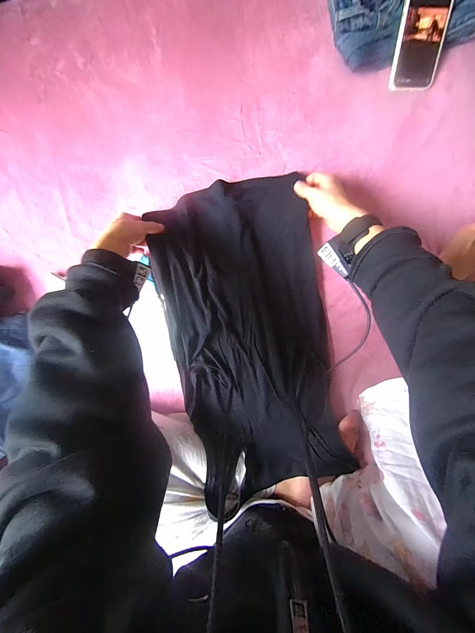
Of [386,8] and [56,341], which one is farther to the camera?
[386,8]

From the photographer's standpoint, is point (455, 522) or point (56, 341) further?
point (56, 341)

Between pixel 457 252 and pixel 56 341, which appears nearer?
pixel 56 341

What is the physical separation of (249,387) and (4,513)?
1.222 feet

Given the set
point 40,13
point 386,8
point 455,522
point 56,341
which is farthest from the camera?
point 40,13

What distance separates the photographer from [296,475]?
1.547 ft

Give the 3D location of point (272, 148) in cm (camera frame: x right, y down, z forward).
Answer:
(6.9, -33.3, 47.5)

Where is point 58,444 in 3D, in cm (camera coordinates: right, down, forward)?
(-15.9, 11.4, 21.3)

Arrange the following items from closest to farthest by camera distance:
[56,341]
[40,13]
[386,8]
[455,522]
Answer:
1. [455,522]
2. [56,341]
3. [386,8]
4. [40,13]

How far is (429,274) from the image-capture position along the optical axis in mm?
259

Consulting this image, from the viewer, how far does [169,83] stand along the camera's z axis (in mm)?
474

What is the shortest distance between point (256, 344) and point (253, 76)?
0.53 metres

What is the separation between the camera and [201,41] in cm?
46.7

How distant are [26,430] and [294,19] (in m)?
0.78

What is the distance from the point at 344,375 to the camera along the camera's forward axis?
48.9cm

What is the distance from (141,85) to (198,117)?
13.1 cm

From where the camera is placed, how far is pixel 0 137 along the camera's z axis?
1.627 ft

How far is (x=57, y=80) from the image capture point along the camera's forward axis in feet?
1.61

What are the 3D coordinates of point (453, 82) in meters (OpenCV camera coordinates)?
(0.413, -0.450, 0.459)

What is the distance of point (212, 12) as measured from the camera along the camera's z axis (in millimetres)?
464

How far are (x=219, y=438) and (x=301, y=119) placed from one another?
2.127 feet

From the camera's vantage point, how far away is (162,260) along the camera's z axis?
466 mm

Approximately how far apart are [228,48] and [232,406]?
70.8cm
